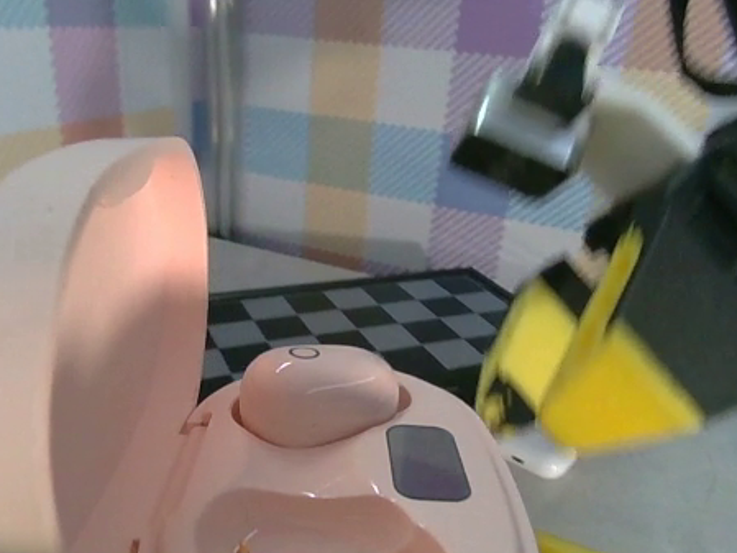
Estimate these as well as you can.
camera to the seated earbud distance pls
(in centimetres) Number only. -> 8.1
Whats the length of the seated earbud
(in centimetres) Number only. -> 2.1
Determine whether the pale pink charging case or the chessboard is closer to the camera. -> pale pink charging case
Give me the direct distance from the chessboard near <434, 322> to the pale pink charging case near <18, 437>. (in centimetres) Number only. -> 53.9
